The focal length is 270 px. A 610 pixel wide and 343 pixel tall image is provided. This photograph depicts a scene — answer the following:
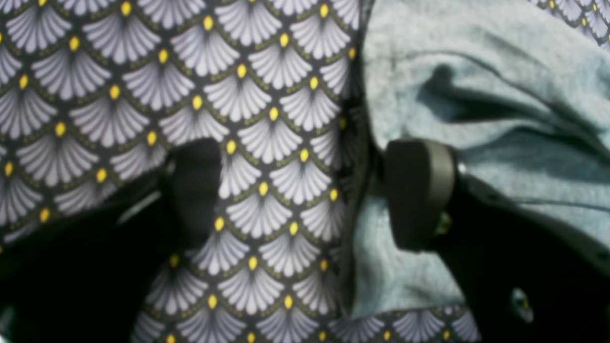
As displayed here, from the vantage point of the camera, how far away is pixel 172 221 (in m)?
0.074

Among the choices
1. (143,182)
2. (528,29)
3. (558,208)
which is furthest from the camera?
(558,208)

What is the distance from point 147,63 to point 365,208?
129 mm

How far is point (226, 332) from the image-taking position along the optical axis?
5.36 inches

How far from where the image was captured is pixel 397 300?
0.489 feet

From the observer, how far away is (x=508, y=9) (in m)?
0.147

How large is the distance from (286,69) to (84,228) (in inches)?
4.47

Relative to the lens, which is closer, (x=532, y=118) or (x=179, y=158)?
(x=179, y=158)

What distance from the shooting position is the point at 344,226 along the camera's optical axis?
14.8cm

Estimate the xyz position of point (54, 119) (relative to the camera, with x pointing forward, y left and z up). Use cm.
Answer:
(12.3, 11.5, 2.4)

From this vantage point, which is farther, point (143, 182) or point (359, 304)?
point (359, 304)

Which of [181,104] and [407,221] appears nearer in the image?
[407,221]

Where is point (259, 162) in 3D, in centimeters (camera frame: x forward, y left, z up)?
(13.9, 2.3, 0.5)

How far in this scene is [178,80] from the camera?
5.18 inches

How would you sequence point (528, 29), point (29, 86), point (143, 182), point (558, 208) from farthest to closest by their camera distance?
point (558, 208) → point (528, 29) → point (29, 86) → point (143, 182)

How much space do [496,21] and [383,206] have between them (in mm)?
116

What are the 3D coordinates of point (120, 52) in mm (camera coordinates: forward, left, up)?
(127, 87, 56)

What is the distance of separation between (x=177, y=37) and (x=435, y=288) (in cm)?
18.9

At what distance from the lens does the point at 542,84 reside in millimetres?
143

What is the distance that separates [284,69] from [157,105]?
0.065 metres

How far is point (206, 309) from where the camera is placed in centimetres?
13.4

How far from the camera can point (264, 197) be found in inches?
5.51
